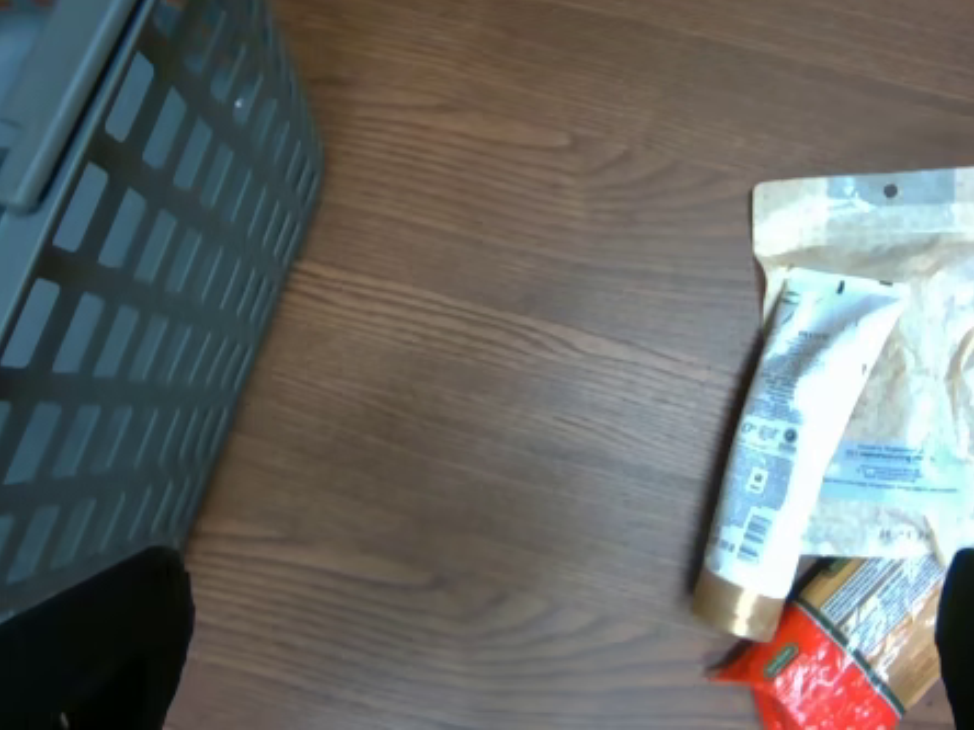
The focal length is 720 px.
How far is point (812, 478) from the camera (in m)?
0.385
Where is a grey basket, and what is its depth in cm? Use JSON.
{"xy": [86, 139], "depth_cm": 18.5}
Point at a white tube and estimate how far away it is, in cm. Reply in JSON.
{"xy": [839, 310], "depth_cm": 40.9}
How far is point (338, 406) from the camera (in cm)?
43.3
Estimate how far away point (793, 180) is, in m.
0.461
